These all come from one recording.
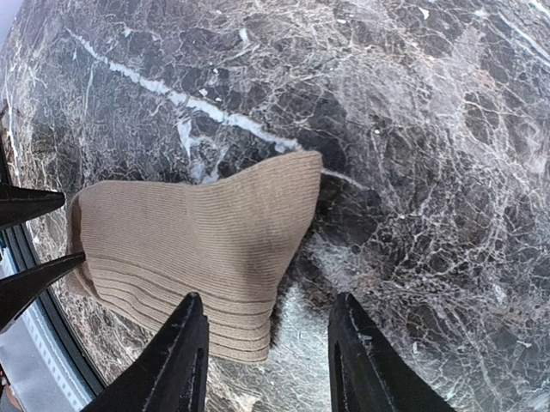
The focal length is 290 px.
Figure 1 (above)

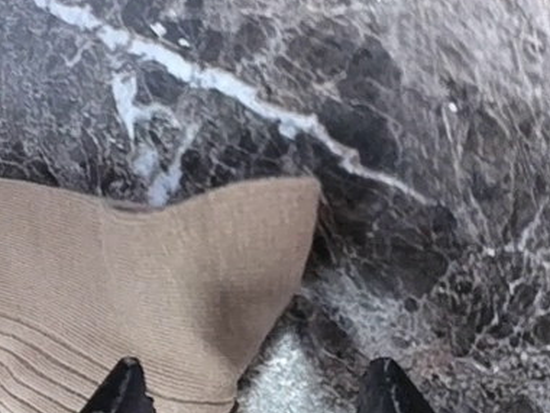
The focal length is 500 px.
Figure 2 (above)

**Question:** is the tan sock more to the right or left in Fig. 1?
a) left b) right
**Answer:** a)

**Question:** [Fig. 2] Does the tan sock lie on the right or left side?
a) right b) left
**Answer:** b)

